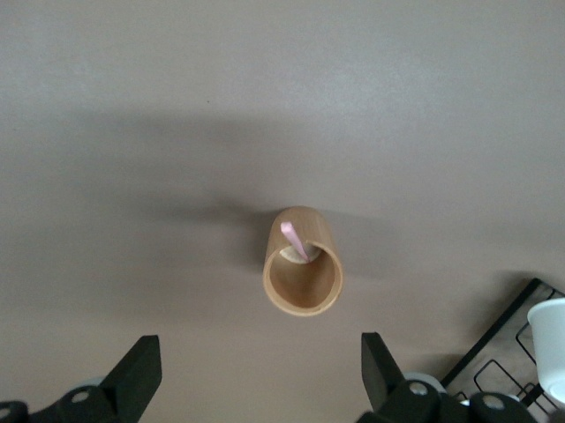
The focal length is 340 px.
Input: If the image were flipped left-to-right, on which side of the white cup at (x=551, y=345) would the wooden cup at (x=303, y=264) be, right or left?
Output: Right
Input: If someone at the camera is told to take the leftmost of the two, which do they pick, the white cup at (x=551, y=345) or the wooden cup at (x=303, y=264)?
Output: The wooden cup
